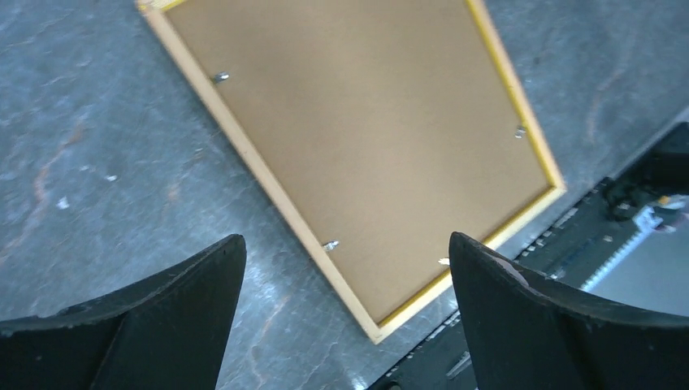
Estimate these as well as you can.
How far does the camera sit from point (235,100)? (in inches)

14.4 inches

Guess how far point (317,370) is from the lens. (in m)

0.424 meters

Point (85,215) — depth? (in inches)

13.3 inches

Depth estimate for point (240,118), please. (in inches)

14.5 inches

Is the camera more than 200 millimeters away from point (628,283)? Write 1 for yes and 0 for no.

1

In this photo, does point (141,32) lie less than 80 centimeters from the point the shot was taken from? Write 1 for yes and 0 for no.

1

